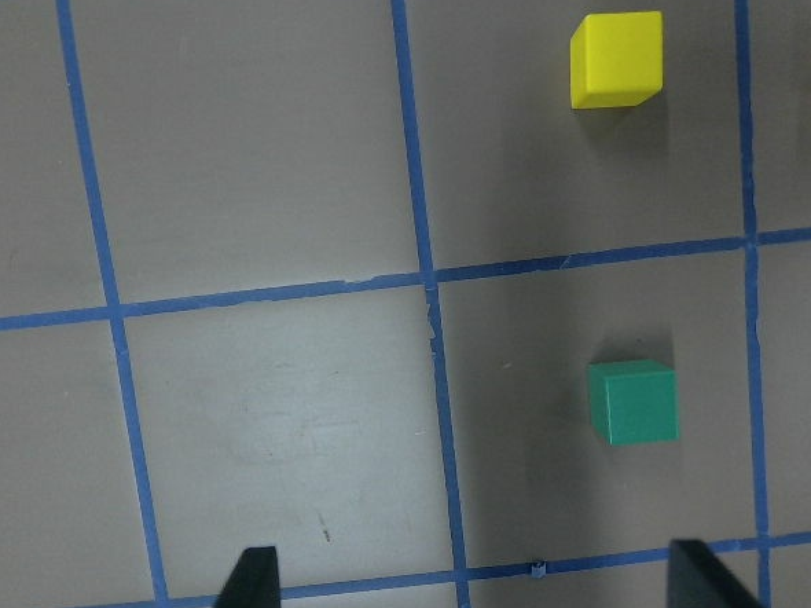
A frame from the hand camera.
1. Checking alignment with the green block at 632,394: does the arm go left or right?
Right.
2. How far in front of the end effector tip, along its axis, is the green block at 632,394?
27.9 centimetres.
